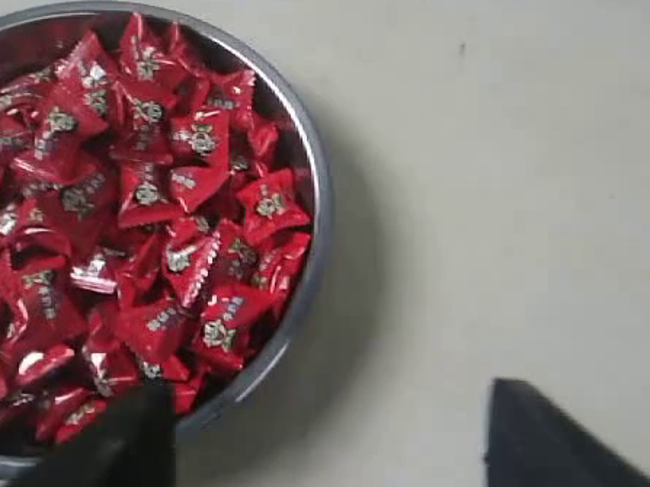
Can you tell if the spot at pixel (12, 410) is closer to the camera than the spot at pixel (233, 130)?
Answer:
yes
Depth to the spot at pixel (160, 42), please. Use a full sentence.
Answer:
The spot at pixel (160, 42) has a depth from the camera of 0.363 m.
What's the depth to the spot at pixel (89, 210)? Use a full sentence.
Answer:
The camera's distance to the spot at pixel (89, 210) comes out to 0.328 m.
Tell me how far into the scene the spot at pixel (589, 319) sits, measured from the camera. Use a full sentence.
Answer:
The camera's distance to the spot at pixel (589, 319) comes out to 0.349 m.
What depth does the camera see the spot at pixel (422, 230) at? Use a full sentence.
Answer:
The distance from the camera to the spot at pixel (422, 230) is 0.366 m.
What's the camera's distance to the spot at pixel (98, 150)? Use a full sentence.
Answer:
The estimated depth of the spot at pixel (98, 150) from the camera is 0.351 m.
